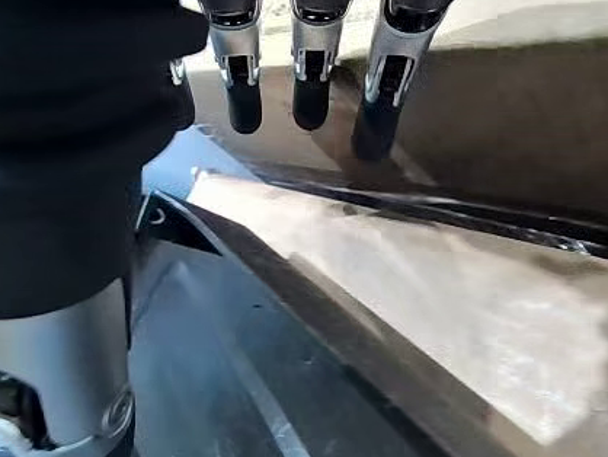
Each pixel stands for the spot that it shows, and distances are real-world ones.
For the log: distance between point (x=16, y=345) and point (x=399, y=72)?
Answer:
4.5 in
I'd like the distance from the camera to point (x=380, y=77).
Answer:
5.4 in
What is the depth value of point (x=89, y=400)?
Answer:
3.1 in
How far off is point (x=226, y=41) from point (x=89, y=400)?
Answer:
4.2 in
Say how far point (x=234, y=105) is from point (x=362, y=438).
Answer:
4.7 in
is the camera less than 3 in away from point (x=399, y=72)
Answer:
no
